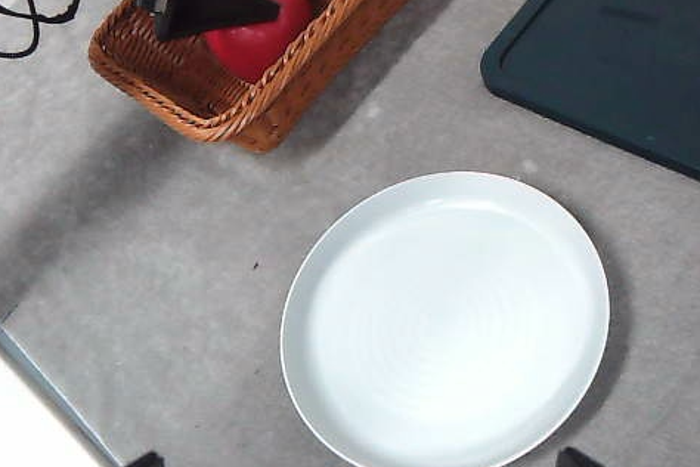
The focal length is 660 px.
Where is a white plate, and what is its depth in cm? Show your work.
Pixel: (445, 328)
Opposite edges: (281, 327), (609, 327)
Span in the image = 609 - 281 = 328 px
True span ≈ 18.5 cm
Distance = focal length * true span / span in the image = 660 * 18.5 / 328 = 37.2 cm
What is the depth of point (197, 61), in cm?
54.8
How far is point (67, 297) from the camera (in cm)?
50.6
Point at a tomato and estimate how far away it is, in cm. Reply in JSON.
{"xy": [251, 42], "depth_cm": 46.7}
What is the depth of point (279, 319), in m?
0.429
